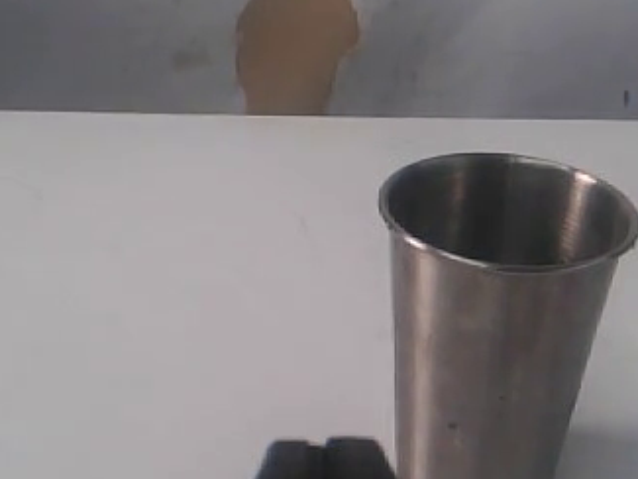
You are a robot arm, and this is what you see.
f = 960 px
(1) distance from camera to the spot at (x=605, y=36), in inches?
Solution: Around 32.3 inches
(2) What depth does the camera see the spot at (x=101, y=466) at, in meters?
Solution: Around 0.387 meters
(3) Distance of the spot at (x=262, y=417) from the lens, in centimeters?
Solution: Around 41.7 centimeters
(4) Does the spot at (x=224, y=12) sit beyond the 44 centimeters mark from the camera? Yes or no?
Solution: Yes
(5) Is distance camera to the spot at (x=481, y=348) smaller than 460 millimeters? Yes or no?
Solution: Yes
